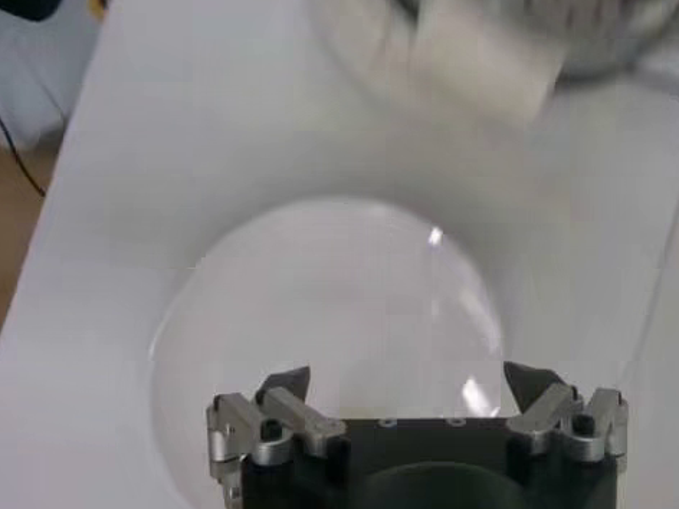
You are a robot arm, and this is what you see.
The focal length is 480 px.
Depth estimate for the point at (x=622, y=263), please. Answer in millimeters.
482 millimeters.

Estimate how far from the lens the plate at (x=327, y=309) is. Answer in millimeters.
I'd estimate 425 millimeters.

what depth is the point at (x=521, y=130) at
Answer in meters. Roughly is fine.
Its depth is about 0.46 meters.

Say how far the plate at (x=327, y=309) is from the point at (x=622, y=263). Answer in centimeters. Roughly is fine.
About 32 centimeters.

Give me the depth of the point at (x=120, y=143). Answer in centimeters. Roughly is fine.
I'd estimate 40 centimeters.

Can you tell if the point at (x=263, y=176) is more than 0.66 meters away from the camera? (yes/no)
no

